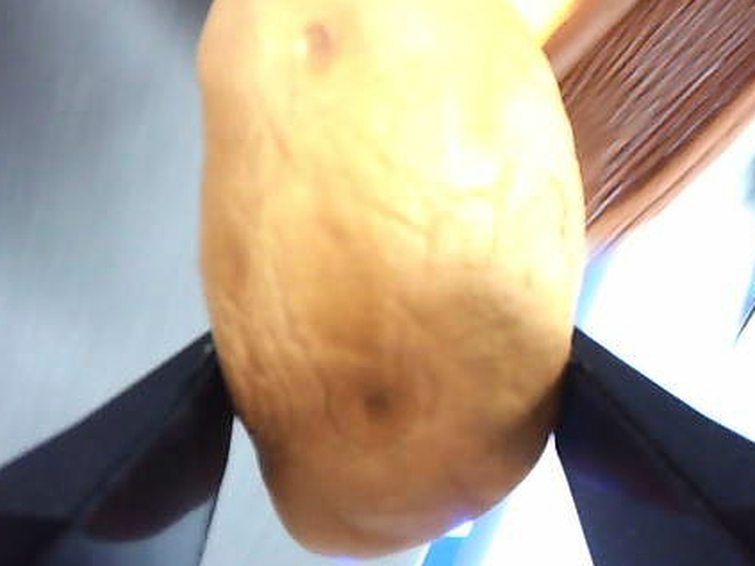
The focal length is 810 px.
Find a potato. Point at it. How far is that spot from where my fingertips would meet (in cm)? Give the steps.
Where the fingertips would meet: pixel (391, 347), depth ~ 13.3 cm
Potato: pixel (388, 238), depth ~ 10.0 cm
Forward = object depth - fingertip depth = 10.0 - 13.3 = -3.3 cm
Right of the fingertips ~ 0.0 cm
Down from the fingertips ~ -2.0 cm
Straight-line distance = sqrt(forward**2 + right**2 + down**2) = sqrt((-3.3)**2 + 0.0**2 + (-2.0)**2) = 3.9 cm
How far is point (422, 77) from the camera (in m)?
0.100
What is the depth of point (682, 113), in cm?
30.3
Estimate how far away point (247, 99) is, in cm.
10.3
